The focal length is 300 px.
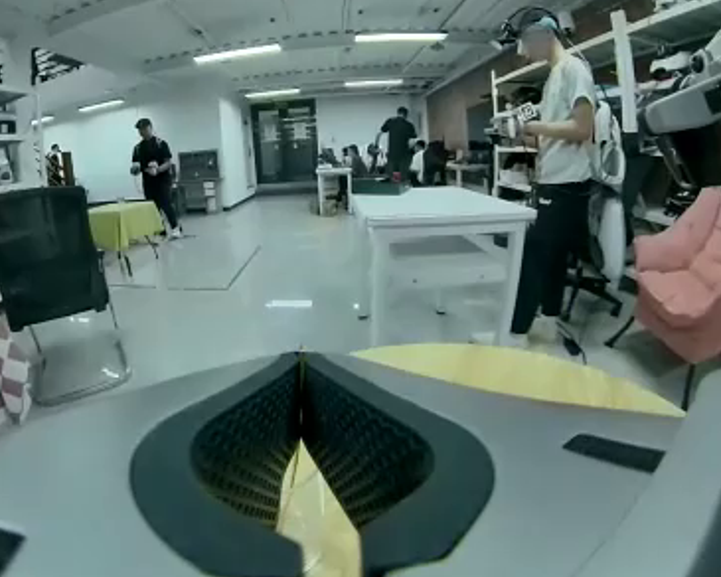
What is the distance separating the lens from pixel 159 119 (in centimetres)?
390.2

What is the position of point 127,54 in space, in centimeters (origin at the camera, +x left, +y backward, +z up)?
(347.7, -271.2, 344.2)

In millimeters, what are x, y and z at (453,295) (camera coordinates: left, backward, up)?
(-688, -2277, -63)

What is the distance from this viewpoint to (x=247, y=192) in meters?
5.483

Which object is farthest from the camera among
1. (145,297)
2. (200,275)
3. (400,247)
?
(200,275)

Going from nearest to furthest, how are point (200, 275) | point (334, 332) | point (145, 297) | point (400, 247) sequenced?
1. point (400, 247)
2. point (334, 332)
3. point (145, 297)
4. point (200, 275)

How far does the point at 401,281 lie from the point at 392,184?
1.972ft

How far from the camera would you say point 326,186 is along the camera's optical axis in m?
5.107

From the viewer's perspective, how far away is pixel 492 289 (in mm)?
2334

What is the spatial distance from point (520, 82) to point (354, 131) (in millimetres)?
2932

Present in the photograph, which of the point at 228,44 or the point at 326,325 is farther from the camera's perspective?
the point at 228,44

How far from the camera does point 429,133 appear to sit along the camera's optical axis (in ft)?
16.899

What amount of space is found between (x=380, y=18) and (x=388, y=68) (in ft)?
4.087

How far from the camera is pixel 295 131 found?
4.815 metres

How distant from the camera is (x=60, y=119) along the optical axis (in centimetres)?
319.9

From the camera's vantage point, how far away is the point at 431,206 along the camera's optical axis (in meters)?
1.161

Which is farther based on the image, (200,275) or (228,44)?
(228,44)

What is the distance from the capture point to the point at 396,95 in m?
4.748

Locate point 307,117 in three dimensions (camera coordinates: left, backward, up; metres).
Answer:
(0.891, -4.749, 3.081)

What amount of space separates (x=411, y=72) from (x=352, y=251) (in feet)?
12.223

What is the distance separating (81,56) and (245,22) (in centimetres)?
233.3

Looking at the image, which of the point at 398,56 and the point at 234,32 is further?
the point at 398,56

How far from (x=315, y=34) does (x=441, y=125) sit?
108.79 inches
